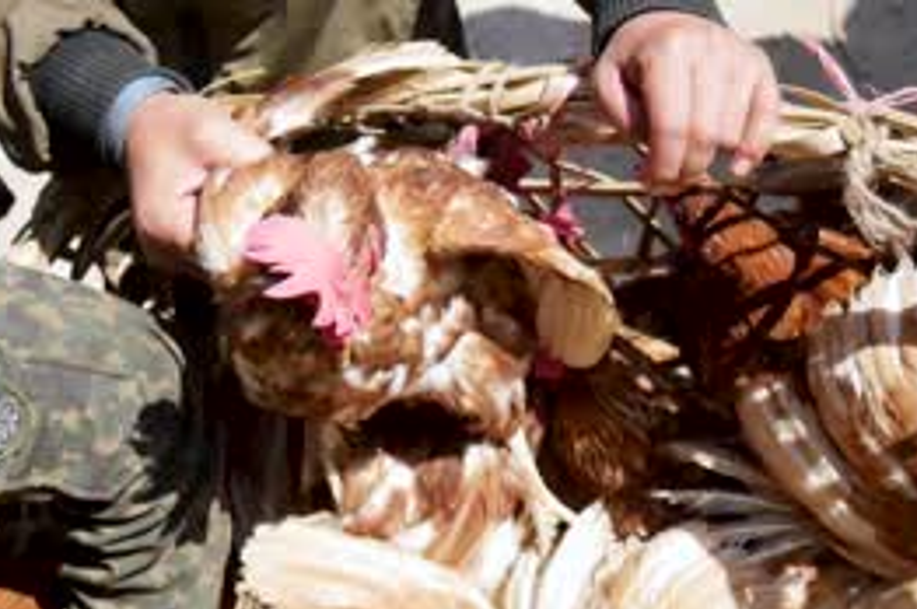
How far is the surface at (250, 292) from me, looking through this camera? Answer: The surface at (250, 292) sits about 142.0 cm away.
